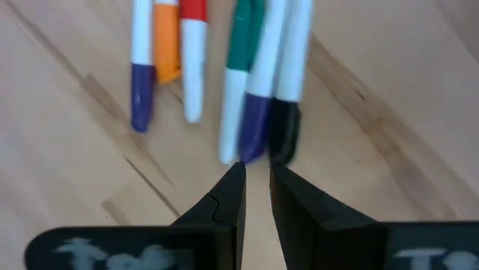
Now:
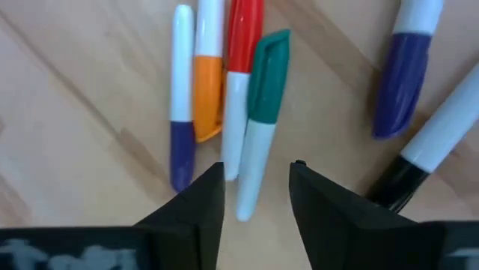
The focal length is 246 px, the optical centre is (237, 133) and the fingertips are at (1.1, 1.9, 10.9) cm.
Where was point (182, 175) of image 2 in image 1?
[142, 115]
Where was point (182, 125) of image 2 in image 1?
[142, 68]
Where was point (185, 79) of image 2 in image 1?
[146, 25]
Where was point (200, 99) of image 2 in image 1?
[161, 45]
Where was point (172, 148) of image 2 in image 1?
[132, 89]
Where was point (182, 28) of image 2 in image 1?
out of view
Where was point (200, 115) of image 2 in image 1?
[162, 60]
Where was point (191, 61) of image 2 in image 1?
[152, 8]
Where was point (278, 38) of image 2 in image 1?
out of view
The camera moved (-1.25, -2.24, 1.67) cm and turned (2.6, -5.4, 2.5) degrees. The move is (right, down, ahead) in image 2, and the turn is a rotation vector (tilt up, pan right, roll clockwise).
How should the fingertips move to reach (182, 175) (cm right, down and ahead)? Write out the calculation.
Match in image 1: (142, 115)
Lens distortion: small
With the camera's turn undone = (142, 115) rotated by (-2.6, 5.4, -2.5) degrees = (168, 130)
Disparity in y = 130 - 175 = -45 px
Pixels from centre = 130 - 133 = -3 px
Depth = (focal length * move down - pixels from centre * move ahead) / disparity = (246 * (-2.24) - (-3) * 1.67) / (-45) = (-551.04 - (-5.01)) / (-45) = -546.03 / (-45) = 12.1 cm
Right of the camera = (x - centre x) * depth / focal length = (182 - 237) * 12.1 / 246 = -2.7 cm
Down from the camera = (y - centre y) * depth / focal length = (175 - 133) * 12.1 / 246 = 2.1 cm
From the fingertips = (right, down, depth) - fingertips = (-2.7, 2.1, 12.1) - (1.1, 1.9, 10.9) = (-3.8, 0.2, 1.2) cm
Between the fingers? maybe
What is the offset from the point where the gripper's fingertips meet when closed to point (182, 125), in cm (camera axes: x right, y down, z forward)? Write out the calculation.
Match in image 1: (142, 68)
Lens distortion: small
With the camera's turn undone = (142, 68) rotated by (-2.6, 5.4, -2.5) degrees = (166, 85)
Disparity in y = 85 - 125 = -40 px
Pixels from centre = 85 - 133 = -48 px
Depth = (focal length * move down - pixels from centre * move ahead) / disparity = (246 * (-2.24) - (-48) * 1.67) / (-40) = (-551.04 - (-80.16)) / (-40) = -470.88 / (-40) = 11.8 cm
Right of the camera = (x - centre x) * depth / focal length = (182 - 237) * 11.8 / 246 = -2.6 cm
Down from the camera = (y - centre y) * depth / focal length = (125 - 133) * 11.8 / 246 = -0.4 cm
From the fingertips = (right, down, depth) - fingertips = (-2.6, -0.4, 11.8) - (1.1, 1.9, 10.9) = (-3.7, -2.3, 0.9) cm
Between the fingers? no
